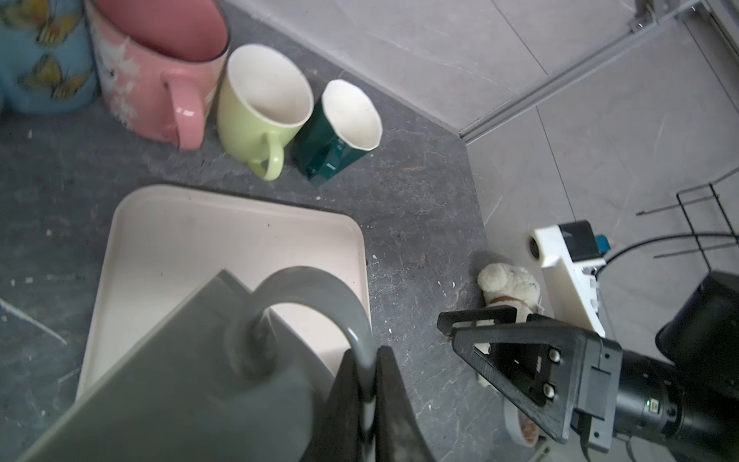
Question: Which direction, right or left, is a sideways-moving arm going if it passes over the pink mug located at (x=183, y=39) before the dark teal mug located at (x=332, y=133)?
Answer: right

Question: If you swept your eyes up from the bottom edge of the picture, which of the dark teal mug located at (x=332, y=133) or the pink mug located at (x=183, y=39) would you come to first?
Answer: the dark teal mug

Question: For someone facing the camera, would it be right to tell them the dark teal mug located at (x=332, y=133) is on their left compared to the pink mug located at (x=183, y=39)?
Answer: yes

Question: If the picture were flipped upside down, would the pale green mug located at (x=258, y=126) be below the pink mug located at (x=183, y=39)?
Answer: no

